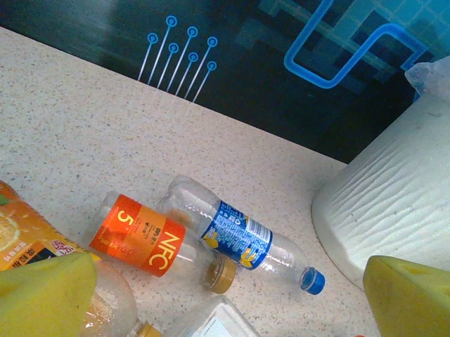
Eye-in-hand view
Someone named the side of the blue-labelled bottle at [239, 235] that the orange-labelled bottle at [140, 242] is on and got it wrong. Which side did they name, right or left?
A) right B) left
A

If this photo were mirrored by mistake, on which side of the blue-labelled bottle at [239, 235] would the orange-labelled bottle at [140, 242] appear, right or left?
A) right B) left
A

